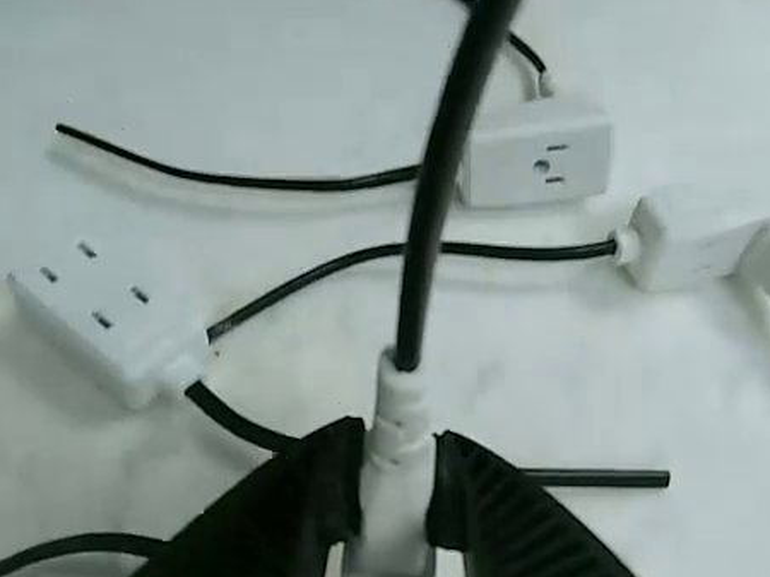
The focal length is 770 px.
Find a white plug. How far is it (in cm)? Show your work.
Location: (98, 298)
Opposite edges: (52, 259), (189, 383)
Apparent size = √((189 − 52)² + (383 − 259)²) = 185 px
Actual size ≈ 5.0 cm
Distance = focal length × actual size ÷ apparent size = 770 × 5.0 ÷ 185 = 20.8 cm
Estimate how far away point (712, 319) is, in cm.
23.7
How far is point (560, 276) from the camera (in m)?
0.24
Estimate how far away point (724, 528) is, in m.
0.20
